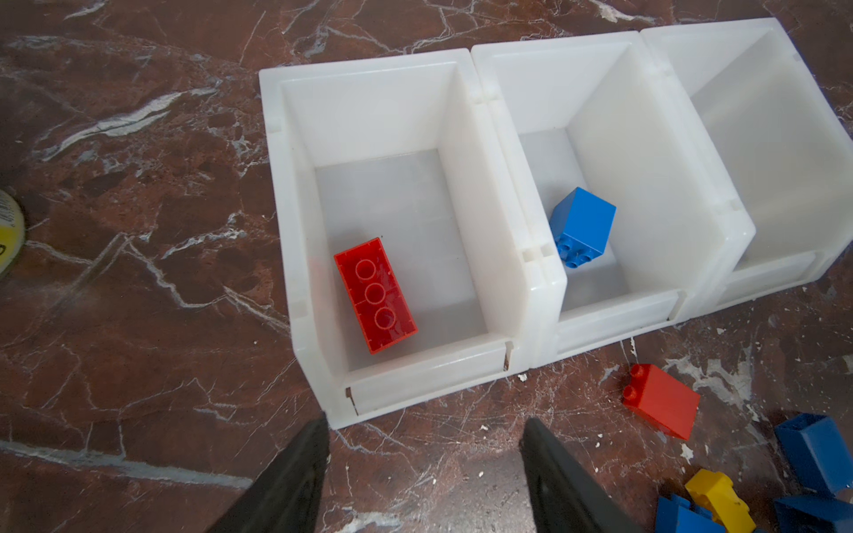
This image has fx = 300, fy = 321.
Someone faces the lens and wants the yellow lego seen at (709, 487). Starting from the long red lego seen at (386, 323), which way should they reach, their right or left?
left

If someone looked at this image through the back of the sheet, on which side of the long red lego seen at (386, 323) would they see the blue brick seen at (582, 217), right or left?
left

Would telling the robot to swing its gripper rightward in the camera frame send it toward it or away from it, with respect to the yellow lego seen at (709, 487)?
toward it

